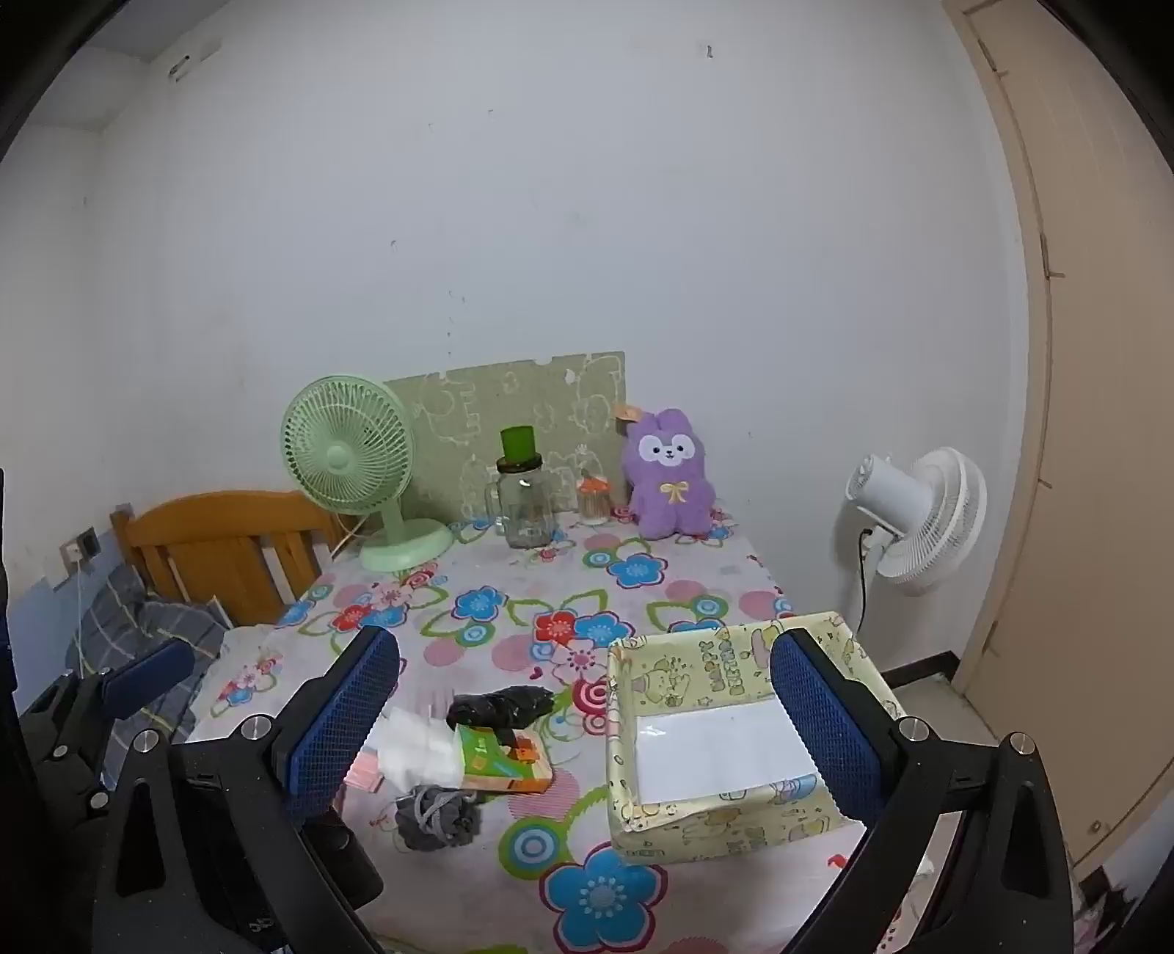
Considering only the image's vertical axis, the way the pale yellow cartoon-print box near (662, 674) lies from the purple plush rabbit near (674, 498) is down.
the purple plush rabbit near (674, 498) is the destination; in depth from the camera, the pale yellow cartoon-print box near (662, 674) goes farther
